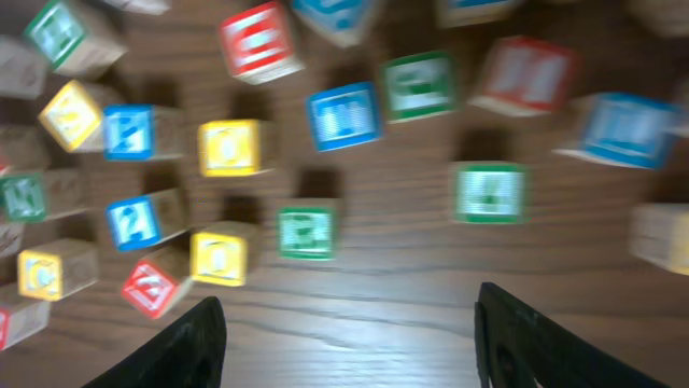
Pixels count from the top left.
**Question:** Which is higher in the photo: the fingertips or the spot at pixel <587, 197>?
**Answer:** the spot at pixel <587, 197>

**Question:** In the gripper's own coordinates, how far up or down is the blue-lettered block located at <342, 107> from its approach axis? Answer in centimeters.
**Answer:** up: 3.6 centimeters

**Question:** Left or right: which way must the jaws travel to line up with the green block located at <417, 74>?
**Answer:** right

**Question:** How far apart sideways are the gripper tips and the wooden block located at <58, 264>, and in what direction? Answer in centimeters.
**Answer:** left: 18.1 centimeters

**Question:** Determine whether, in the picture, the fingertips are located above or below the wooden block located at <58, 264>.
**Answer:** below

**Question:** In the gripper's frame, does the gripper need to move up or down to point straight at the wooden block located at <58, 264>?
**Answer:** down

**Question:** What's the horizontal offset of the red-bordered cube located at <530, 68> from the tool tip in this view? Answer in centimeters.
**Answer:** right: 8.9 centimeters

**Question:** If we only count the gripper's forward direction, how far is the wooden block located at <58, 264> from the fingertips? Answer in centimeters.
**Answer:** approximately 10.8 centimeters

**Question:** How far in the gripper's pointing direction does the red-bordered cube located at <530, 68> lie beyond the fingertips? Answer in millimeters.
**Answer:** approximately 103 millimeters

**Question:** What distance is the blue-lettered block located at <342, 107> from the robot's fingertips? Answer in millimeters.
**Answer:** approximately 116 millimeters

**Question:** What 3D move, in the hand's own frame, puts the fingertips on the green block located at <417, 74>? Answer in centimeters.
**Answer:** right: 3.7 centimeters / up: 5.2 centimeters / forward: 10.9 centimeters

